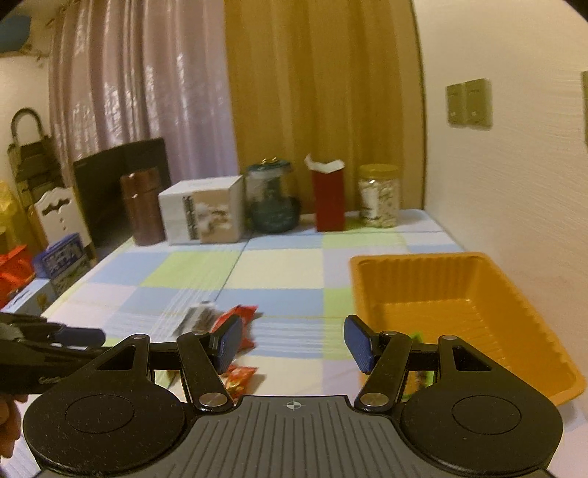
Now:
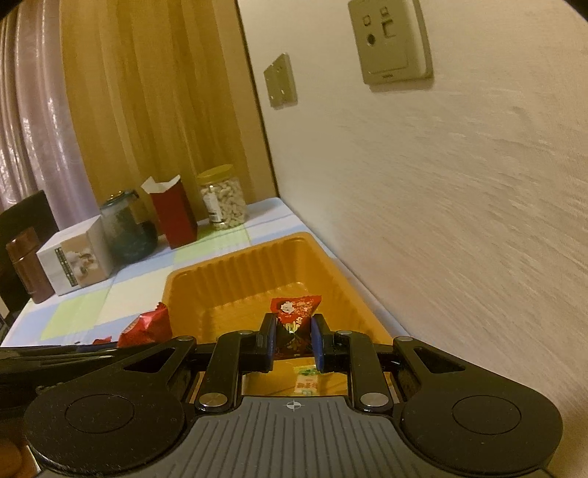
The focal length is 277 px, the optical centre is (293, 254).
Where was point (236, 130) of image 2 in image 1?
[399, 133]
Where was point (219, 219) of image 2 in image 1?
[373, 216]
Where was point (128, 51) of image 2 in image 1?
[301, 23]
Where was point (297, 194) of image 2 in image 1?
[455, 213]
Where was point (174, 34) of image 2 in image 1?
[351, 21]
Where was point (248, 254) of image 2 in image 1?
[434, 260]
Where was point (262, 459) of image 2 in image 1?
on the gripper
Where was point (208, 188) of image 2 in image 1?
[370, 182]
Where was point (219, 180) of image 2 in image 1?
[383, 178]
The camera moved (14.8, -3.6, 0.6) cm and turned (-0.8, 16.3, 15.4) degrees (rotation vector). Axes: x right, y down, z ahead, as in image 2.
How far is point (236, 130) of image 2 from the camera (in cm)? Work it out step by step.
Match in image 1: (399, 133)
Lens distortion: too large to triangulate
Estimated depth ≈ 66.2 cm
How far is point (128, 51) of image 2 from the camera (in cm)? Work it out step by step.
Match in image 1: (301, 23)
Lens distortion: too large to triangulate
Estimated depth ≈ 47.1 cm
